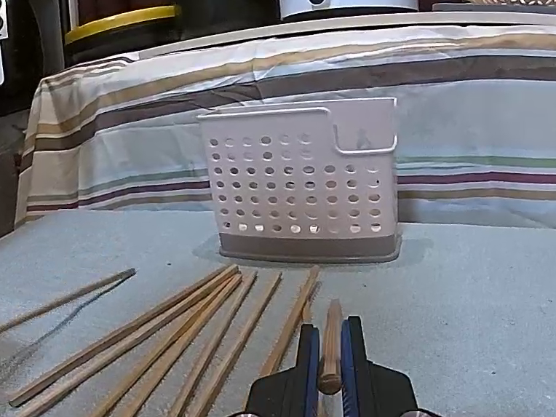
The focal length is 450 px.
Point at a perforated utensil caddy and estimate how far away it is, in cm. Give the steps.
Location: (303, 190)
Edges: (210, 185), (396, 179)
Size in the image = √((396 - 210)² + (185 - 179)²) = 186 px
Physical size ≈ 17.9 cm
Distance = focal length · physical size / size in the image = 450 · 17.9 / 186 = 43.3 cm
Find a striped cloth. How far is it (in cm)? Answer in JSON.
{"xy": [469, 100], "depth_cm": 50.6}
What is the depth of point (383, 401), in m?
0.088
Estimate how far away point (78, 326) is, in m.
0.331
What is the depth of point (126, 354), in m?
0.296
